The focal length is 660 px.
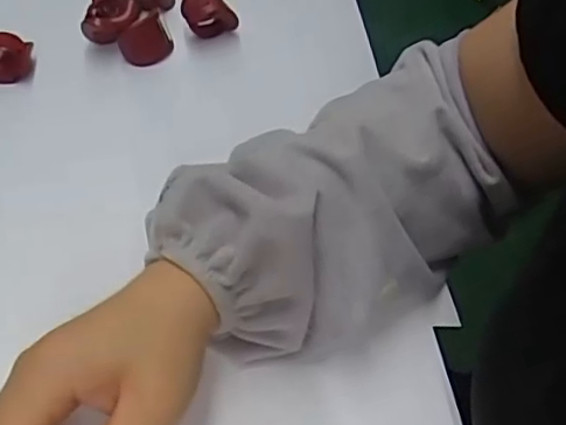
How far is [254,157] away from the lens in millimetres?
336

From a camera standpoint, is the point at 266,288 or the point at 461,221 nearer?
the point at 266,288

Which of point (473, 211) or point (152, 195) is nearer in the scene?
point (473, 211)

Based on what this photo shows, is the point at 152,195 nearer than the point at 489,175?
No

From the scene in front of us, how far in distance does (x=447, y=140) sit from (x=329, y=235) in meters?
0.085

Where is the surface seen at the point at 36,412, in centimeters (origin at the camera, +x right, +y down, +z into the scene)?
(-9.2, 7.5, 24.0)

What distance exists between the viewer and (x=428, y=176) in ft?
1.110

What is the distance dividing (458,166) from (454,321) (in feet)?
0.273

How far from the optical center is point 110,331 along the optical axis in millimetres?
264

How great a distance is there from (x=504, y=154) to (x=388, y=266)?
0.088 meters

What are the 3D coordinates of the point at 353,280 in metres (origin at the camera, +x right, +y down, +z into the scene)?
(0.032, 0.032, 0.313)

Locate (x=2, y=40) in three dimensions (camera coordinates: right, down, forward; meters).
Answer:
(-0.197, -0.121, 0.445)

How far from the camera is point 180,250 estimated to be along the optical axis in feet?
0.985

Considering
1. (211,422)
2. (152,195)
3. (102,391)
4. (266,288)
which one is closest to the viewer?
(102,391)

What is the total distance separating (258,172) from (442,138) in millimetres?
95

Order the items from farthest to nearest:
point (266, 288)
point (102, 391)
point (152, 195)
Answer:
1. point (152, 195)
2. point (266, 288)
3. point (102, 391)

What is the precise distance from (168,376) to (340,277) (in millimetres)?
93

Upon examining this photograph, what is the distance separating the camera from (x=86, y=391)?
25.2 cm

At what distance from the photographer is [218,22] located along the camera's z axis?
0.475 m

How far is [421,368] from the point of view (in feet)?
1.135

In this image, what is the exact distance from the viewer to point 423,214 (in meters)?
0.344

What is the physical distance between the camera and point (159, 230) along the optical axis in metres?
0.306

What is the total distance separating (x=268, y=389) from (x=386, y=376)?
0.060 meters
